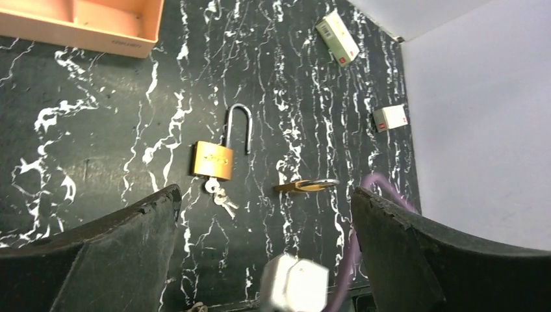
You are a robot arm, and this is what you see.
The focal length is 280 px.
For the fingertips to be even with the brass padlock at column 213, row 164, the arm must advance 15.9 cm.
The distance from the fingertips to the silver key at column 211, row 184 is 24.8 cm.
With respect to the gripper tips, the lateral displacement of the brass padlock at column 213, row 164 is 7.6 cm to the left.
